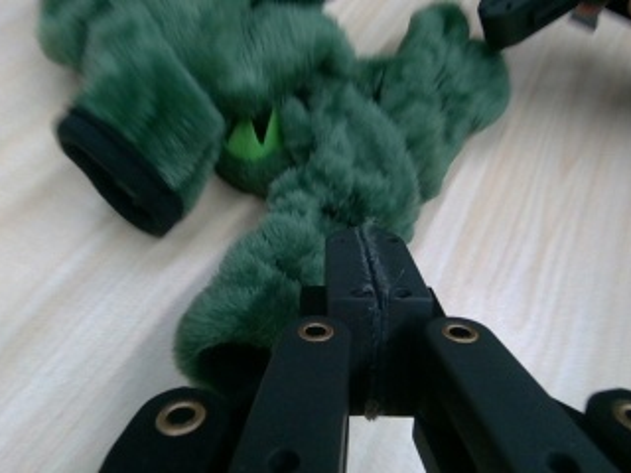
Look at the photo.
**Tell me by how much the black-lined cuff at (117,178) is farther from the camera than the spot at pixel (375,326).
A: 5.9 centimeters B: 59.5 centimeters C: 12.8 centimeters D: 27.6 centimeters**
A

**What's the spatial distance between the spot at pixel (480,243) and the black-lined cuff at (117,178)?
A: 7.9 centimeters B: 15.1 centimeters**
B

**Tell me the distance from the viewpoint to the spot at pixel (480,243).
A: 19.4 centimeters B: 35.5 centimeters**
A

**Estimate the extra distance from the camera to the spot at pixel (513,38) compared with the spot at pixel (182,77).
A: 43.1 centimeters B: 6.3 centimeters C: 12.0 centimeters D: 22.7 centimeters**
B

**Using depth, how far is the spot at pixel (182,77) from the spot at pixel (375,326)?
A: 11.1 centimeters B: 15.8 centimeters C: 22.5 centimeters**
A

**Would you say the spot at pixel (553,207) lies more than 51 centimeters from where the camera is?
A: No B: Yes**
A

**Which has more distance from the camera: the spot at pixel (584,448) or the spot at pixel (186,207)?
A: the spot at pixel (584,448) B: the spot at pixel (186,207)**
B

